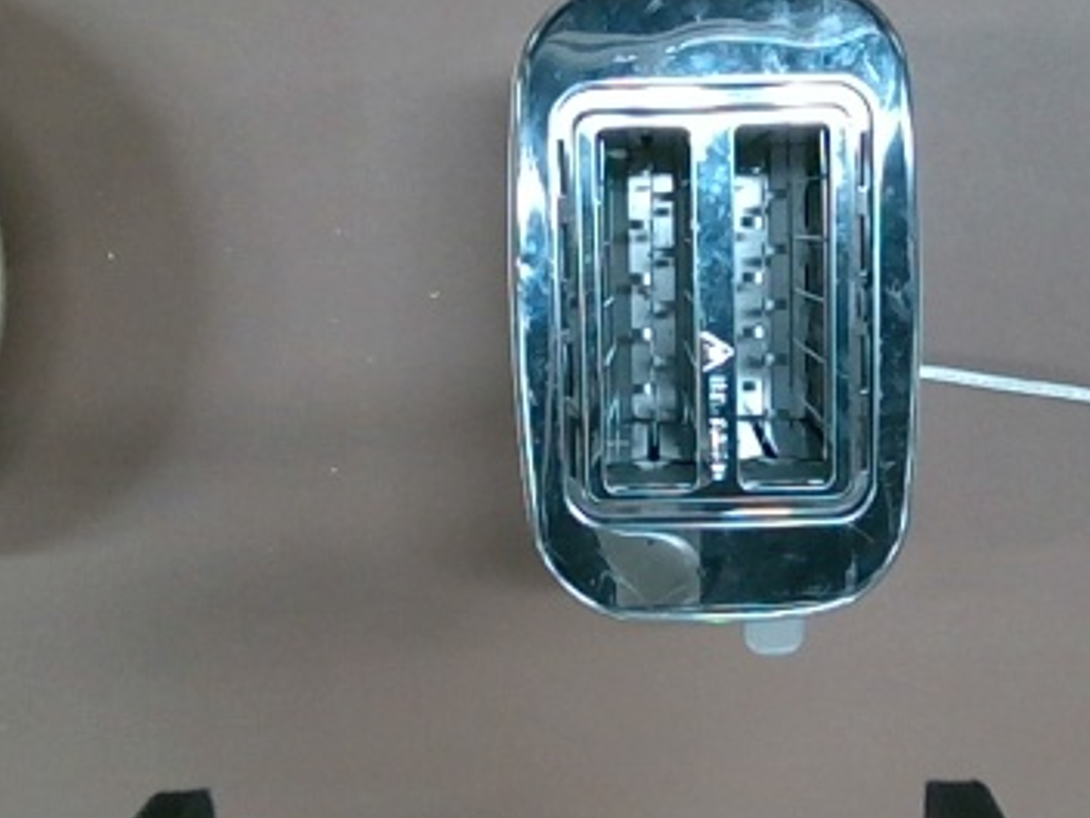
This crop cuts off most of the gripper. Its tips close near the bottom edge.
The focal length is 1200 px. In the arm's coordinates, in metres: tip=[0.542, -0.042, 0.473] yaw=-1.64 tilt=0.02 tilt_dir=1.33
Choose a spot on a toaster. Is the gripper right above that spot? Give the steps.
Toaster: pixel (719, 336)
Where the gripper would land: (635, 431)
Offset right in the image ≈ 0.032 m
Offset up in the image ≈ 0.038 m
Image right, in the arm's axes = (cos(yaw), sin(yaw)) = (cos(-1.64), sin(-1.64)) = (-0.069, -0.998)
Image up, in the arm's axes = (-sin(yaw), cos(yaw)) = (0.998, -0.069)
Move = offset right · image right + offset up · image up = 0.032 · (-0.069, -0.998) + 0.038 · (0.998, -0.069) = (0.036, -0.035) m
New position = tip + move = (0.542, -0.042) + (0.036, -0.035) = (0.578, -0.077) m
Distance to move = √(0.036² + (-0.035)²) = 0.050 m
Lined up (within 0.02 m)? 0.050 ≥ 0.02, so no
